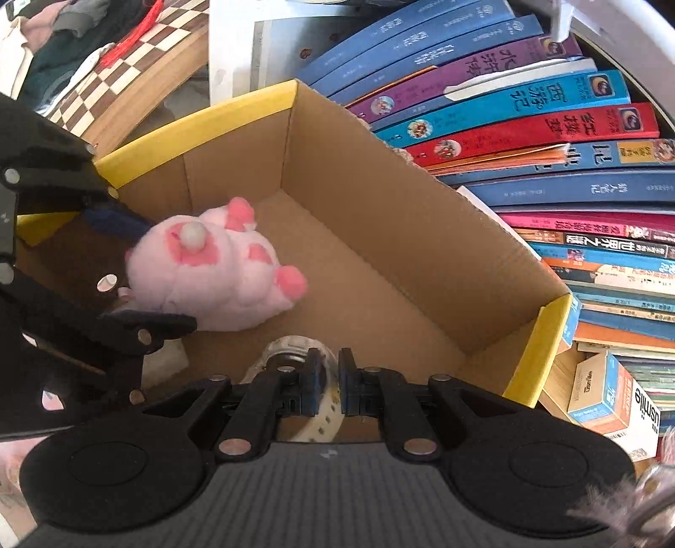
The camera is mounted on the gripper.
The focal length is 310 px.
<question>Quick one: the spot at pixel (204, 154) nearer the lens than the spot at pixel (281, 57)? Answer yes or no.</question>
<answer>Yes.</answer>
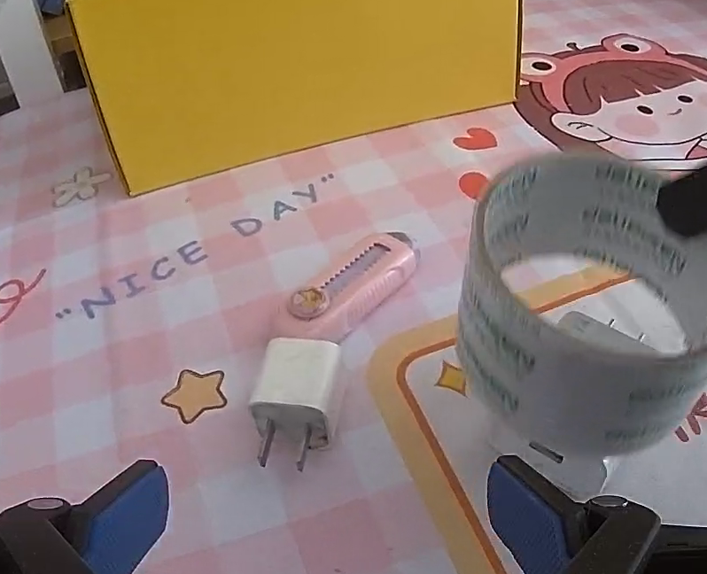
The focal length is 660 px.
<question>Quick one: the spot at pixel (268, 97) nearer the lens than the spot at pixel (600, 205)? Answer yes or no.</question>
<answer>No.</answer>
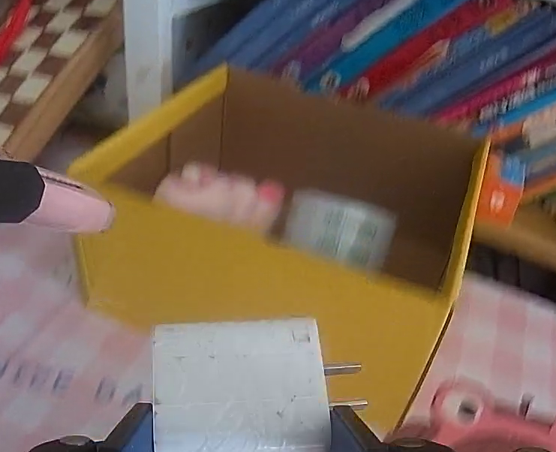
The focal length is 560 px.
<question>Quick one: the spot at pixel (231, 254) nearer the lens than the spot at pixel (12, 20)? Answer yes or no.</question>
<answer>Yes.</answer>
